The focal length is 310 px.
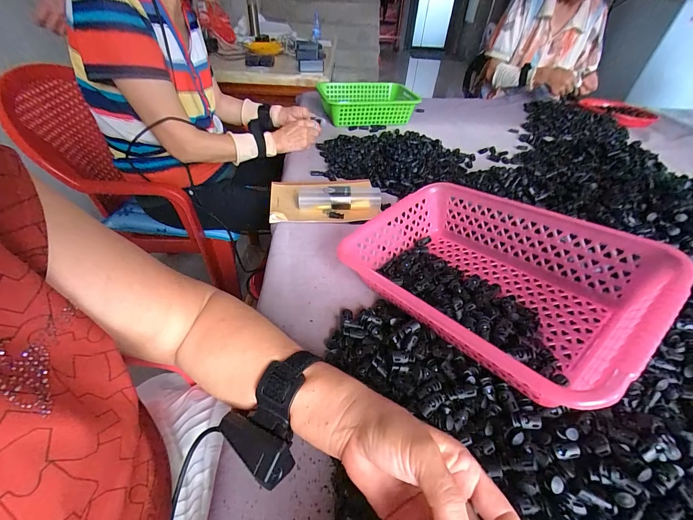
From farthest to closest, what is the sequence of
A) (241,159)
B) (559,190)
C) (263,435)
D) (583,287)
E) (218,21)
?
1. (218,21)
2. (241,159)
3. (559,190)
4. (583,287)
5. (263,435)

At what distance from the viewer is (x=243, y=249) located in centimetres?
87.6

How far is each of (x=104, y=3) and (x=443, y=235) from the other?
0.696m

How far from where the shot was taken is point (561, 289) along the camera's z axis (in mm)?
385

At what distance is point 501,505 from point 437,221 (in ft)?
1.218

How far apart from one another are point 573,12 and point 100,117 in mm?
1486

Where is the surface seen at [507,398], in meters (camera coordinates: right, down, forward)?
(0.152, 0.131, 0.299)

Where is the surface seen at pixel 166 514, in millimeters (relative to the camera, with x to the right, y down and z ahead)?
(-154, 218, 262)

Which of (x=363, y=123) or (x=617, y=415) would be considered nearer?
(x=617, y=415)

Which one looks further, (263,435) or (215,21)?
(215,21)

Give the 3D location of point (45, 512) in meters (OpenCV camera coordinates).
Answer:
(-0.158, 0.133, 0.160)

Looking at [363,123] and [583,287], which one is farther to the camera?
[363,123]

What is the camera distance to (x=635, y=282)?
336 mm

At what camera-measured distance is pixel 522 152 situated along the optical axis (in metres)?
0.884

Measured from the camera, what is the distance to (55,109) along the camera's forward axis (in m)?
0.757

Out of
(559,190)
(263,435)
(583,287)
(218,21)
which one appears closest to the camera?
(263,435)

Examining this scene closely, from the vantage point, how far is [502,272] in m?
0.425

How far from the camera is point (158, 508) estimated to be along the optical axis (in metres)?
0.253

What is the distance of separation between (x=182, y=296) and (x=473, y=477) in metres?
0.286

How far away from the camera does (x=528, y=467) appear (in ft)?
0.827

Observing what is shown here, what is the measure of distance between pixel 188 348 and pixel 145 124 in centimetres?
58.4

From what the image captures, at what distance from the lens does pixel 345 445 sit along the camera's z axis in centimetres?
24.0

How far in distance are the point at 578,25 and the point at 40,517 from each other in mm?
1696
